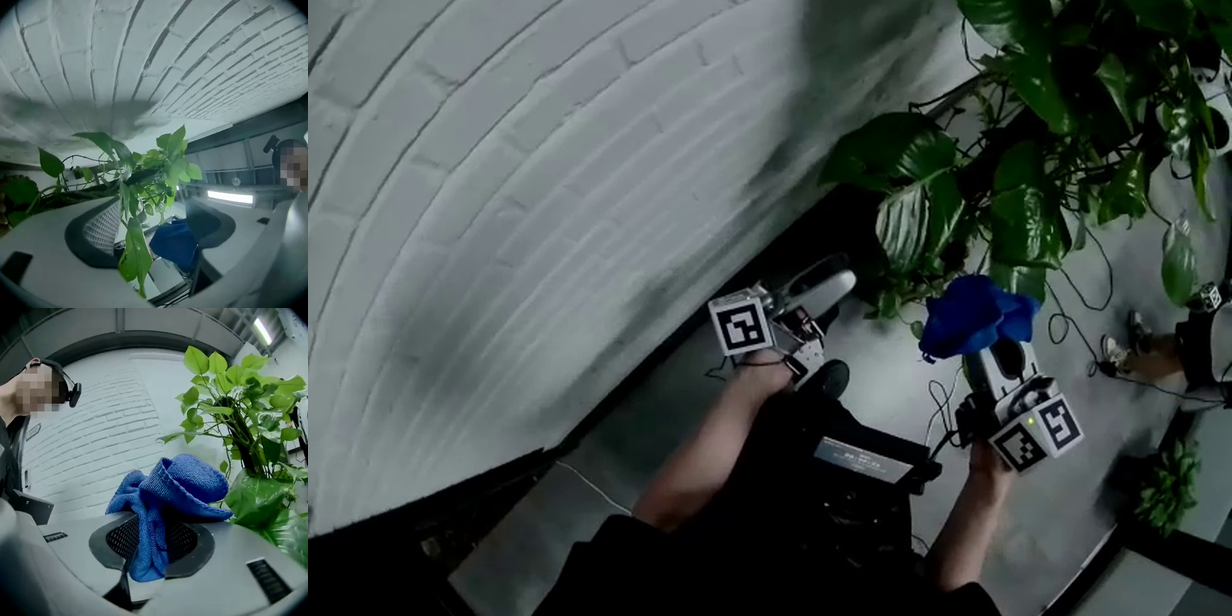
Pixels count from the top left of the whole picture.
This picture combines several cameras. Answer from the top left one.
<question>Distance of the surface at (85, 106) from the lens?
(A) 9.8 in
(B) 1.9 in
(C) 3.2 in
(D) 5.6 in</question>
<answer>A</answer>
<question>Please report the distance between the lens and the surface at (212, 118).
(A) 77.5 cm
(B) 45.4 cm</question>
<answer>A</answer>
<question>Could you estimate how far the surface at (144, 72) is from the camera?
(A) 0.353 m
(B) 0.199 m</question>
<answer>B</answer>
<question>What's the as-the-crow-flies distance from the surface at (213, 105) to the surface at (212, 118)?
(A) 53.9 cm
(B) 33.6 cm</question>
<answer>B</answer>
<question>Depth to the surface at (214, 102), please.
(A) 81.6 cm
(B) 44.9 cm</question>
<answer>B</answer>
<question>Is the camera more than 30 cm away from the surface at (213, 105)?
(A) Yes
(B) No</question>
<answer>A</answer>
